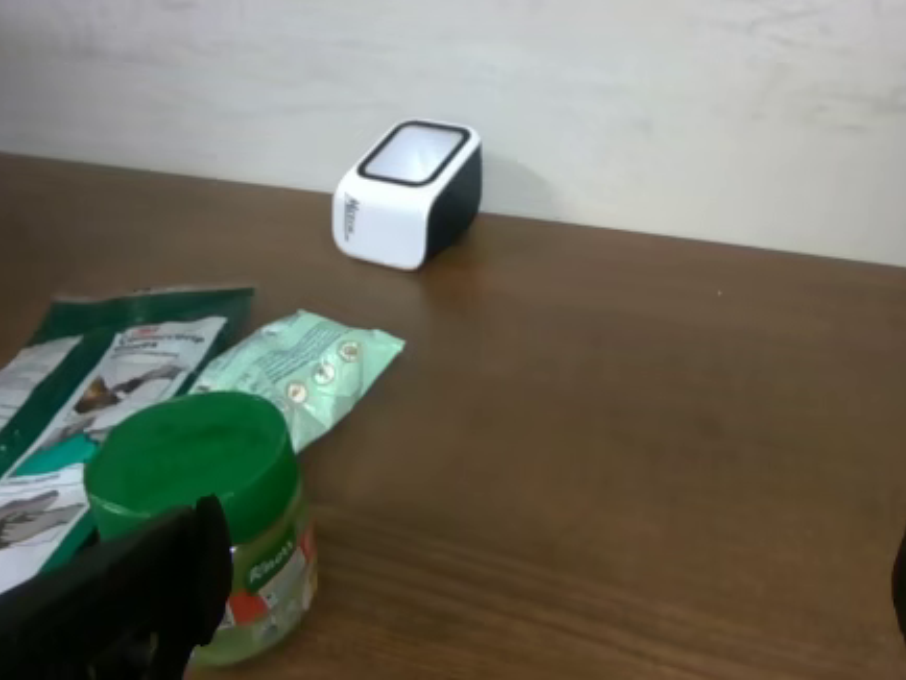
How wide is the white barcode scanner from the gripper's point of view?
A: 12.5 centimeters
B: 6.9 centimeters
A: 12.5 centimeters
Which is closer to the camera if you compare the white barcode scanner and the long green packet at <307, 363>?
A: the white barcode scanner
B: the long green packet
B: the long green packet
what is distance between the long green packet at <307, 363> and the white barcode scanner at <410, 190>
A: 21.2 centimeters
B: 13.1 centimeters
A: 21.2 centimeters
